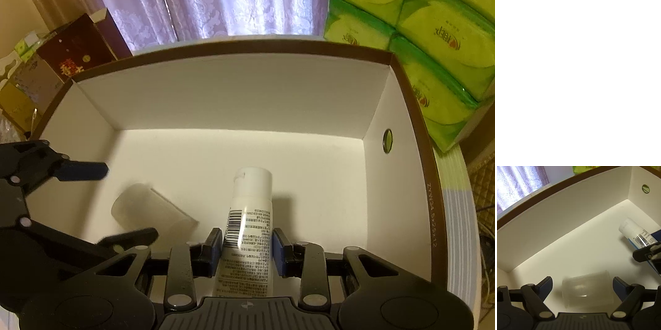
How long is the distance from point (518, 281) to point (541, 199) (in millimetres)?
162

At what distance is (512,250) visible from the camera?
0.202 m

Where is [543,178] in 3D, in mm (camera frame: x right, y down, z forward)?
(-350, -685, 1074)

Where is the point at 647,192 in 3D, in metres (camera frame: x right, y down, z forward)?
(0.142, -0.117, 0.218)

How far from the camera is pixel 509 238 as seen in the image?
0.595 feet

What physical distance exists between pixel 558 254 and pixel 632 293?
0.589 ft

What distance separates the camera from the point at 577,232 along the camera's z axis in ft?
0.849

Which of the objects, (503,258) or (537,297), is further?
(503,258)

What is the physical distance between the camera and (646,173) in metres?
0.188

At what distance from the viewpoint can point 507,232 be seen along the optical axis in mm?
171

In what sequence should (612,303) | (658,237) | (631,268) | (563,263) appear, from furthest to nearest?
(563,263)
(631,268)
(612,303)
(658,237)

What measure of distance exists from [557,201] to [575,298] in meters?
0.157

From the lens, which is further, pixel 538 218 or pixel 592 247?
pixel 592 247

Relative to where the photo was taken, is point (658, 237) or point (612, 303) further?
point (612, 303)

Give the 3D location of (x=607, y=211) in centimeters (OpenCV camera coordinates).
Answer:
(6.6, -8.5, 27.6)

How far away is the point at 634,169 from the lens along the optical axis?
0.205m

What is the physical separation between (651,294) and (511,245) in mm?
209

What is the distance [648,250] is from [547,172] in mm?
1206

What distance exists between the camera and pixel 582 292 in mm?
195

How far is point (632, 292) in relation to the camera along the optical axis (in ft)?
0.275

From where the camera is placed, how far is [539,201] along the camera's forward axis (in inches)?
6.58

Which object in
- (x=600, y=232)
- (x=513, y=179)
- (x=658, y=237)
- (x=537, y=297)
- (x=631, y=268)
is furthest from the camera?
(x=513, y=179)

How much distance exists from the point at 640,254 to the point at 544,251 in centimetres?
17.8
